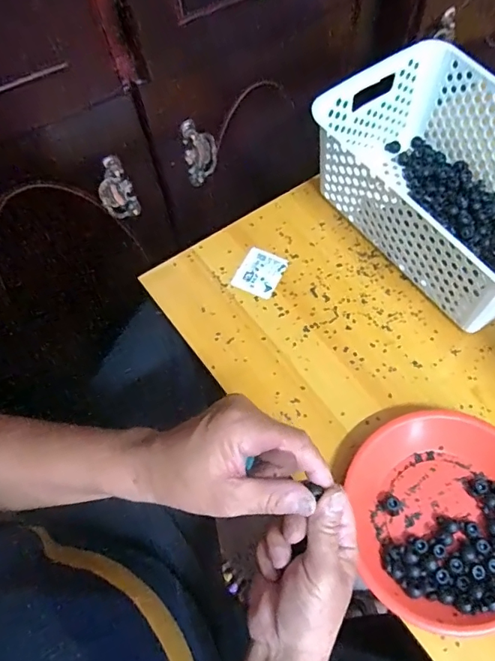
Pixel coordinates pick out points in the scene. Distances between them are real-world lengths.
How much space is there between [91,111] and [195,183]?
15.5 cm

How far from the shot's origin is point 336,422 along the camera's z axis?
0.46m

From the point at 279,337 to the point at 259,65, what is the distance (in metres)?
0.31

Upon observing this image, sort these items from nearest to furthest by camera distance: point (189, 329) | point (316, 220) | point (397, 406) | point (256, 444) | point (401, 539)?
point (256, 444), point (401, 539), point (397, 406), point (189, 329), point (316, 220)

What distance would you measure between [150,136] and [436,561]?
54.7 cm

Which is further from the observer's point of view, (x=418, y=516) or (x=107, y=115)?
(x=107, y=115)

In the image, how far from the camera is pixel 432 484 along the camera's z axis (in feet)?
1.38

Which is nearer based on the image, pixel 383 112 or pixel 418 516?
pixel 418 516

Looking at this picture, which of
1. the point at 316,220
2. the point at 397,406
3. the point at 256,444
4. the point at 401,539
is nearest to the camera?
the point at 256,444

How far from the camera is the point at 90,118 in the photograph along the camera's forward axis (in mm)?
517

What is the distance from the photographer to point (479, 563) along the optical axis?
37.3cm

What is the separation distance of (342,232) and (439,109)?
204mm

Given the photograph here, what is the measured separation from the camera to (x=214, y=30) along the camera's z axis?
0.51 m

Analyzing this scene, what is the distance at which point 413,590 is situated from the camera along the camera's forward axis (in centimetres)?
36.1

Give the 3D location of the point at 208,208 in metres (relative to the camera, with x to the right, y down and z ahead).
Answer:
(-0.050, -0.164, 0.673)

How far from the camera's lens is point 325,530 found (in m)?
0.30

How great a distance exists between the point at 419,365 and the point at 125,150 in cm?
41.4

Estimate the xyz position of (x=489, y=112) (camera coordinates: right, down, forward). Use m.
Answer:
(0.288, -0.252, 0.548)

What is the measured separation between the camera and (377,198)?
50.1 centimetres

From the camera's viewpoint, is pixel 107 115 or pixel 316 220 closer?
pixel 107 115

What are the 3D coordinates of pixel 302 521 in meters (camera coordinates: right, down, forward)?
(0.039, 0.136, 0.304)

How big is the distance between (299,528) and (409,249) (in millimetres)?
331

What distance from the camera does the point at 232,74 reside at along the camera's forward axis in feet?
1.83
